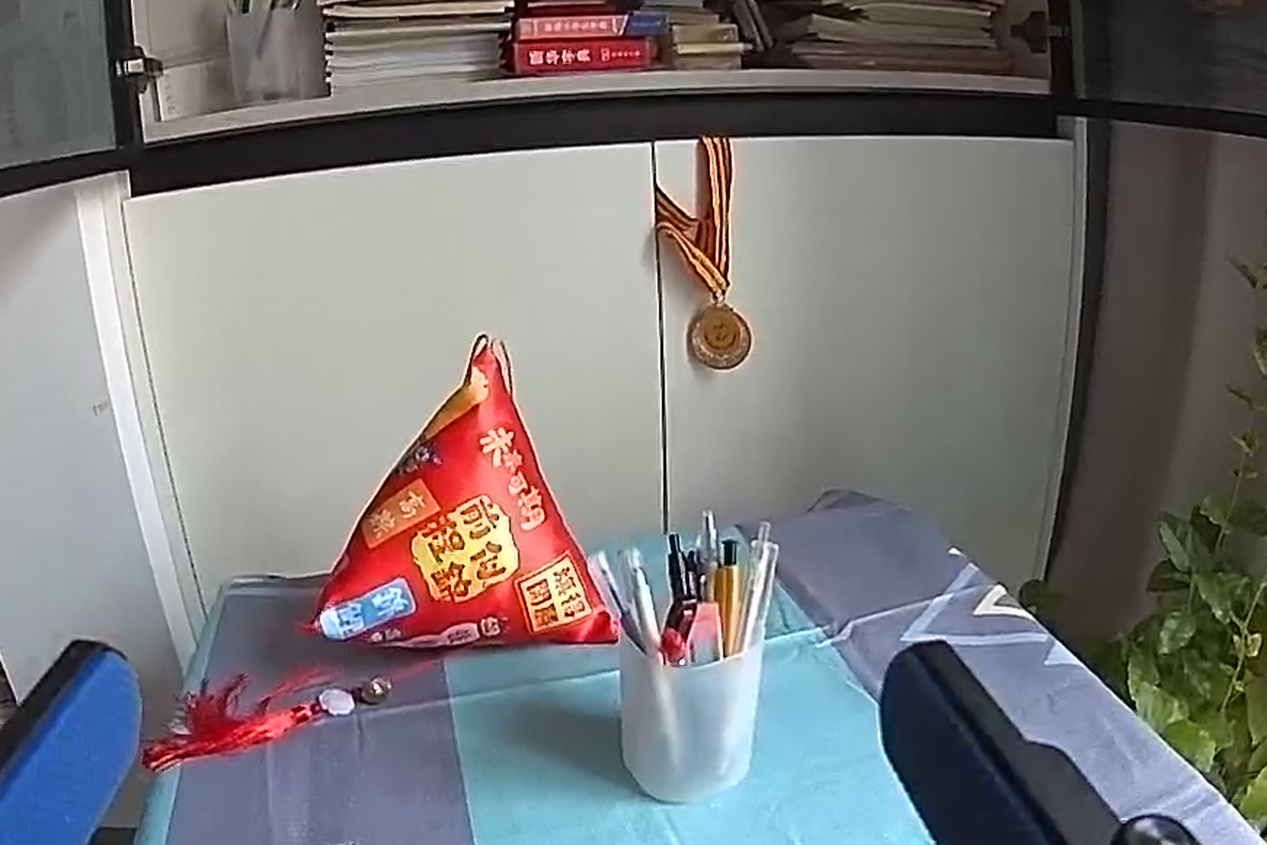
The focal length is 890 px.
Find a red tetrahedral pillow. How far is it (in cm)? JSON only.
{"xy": [463, 550], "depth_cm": 54.0}
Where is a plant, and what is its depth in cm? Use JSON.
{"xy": [1231, 662], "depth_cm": 56.3}
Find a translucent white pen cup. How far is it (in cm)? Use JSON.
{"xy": [690, 720], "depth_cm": 41.8}
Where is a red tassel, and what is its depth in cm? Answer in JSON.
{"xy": [213, 727], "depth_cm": 50.6}
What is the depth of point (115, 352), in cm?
80.3
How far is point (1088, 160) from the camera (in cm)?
88.2
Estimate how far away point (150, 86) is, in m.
0.826
